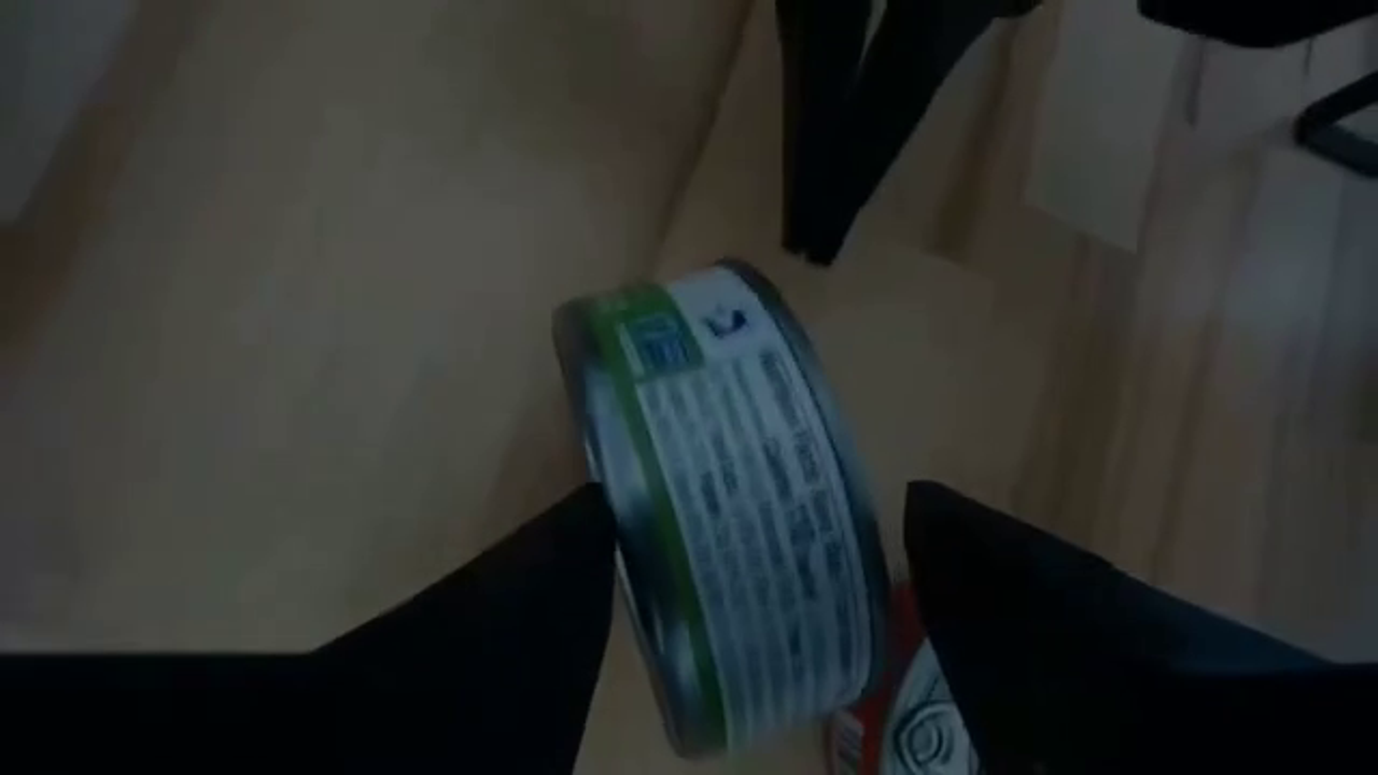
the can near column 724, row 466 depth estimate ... 9.5cm.
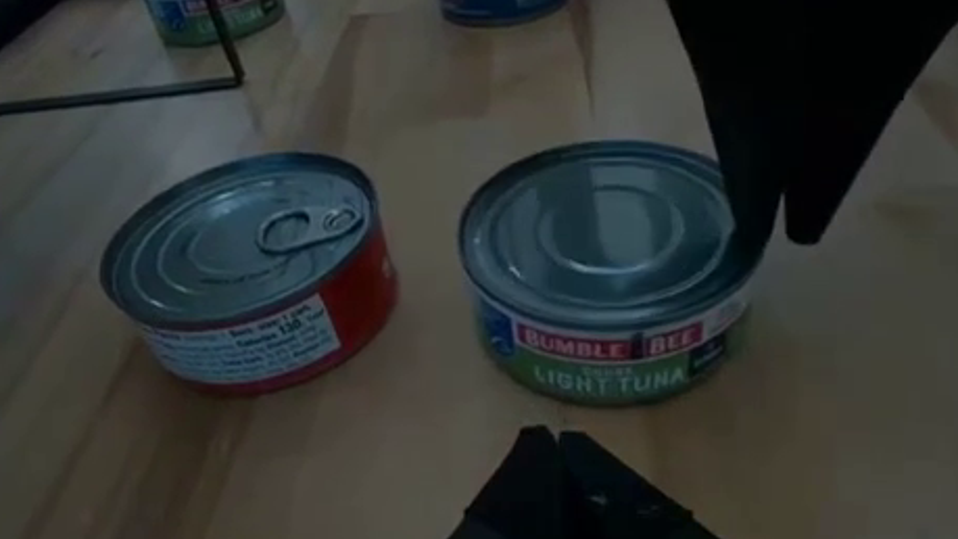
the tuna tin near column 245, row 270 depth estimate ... 19.8cm.
